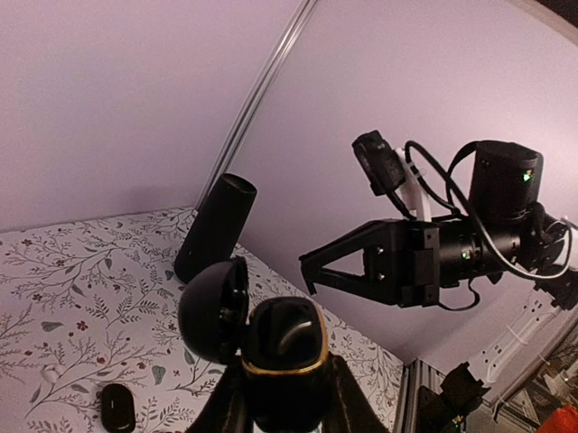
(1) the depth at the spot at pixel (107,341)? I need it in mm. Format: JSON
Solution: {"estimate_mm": 345}
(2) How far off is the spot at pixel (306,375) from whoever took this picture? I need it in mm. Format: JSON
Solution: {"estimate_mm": 65}
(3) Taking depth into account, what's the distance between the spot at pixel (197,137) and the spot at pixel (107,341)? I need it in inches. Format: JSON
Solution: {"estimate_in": 20.1}
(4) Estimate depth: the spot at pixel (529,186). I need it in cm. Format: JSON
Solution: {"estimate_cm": 19.7}
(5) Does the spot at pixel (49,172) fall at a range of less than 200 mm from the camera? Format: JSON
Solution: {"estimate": false}
